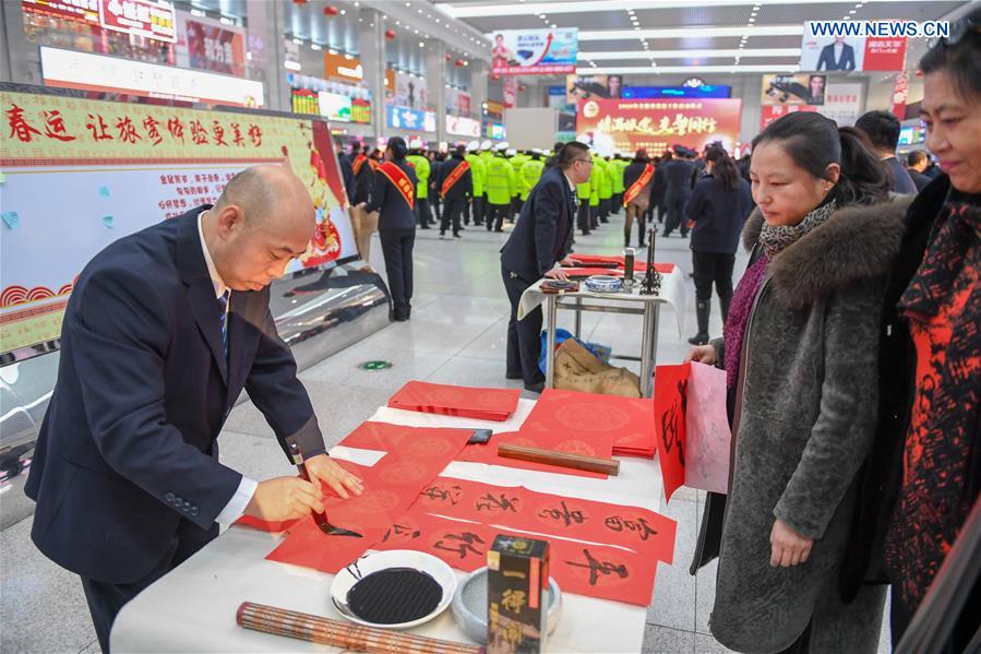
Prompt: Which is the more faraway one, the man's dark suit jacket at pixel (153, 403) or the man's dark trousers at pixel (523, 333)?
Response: That's the man's dark trousers.

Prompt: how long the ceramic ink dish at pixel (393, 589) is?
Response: Roughly 0.2 metres at its longest.

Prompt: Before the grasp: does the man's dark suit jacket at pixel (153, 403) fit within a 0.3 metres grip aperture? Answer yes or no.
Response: no

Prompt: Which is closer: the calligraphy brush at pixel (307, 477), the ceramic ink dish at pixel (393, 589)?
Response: The ceramic ink dish, I think.

